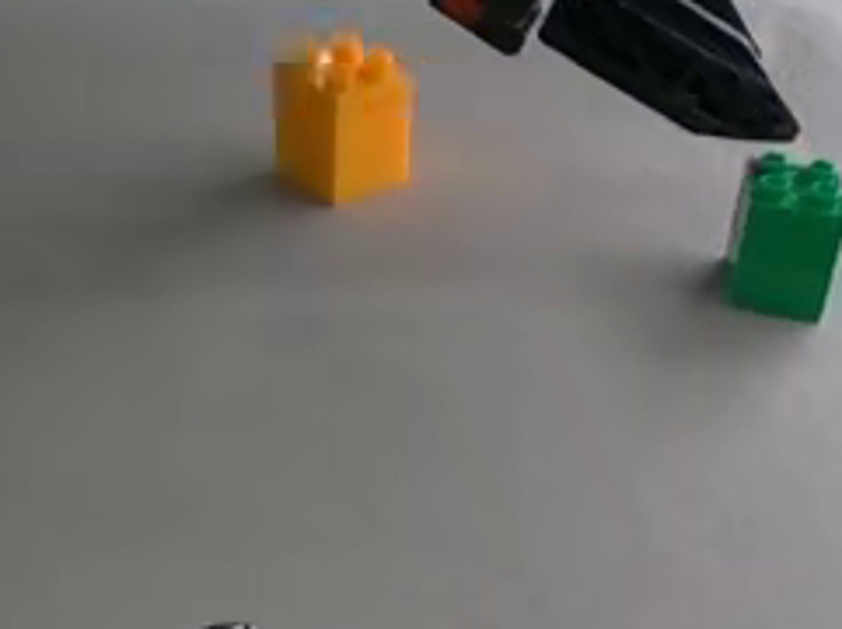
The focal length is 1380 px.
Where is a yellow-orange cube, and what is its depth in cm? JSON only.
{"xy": [344, 99], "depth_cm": 41.5}
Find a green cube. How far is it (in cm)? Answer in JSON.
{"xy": [787, 239], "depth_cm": 40.0}
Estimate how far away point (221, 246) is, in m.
0.40
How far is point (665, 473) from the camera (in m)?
0.35
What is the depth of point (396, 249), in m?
0.41
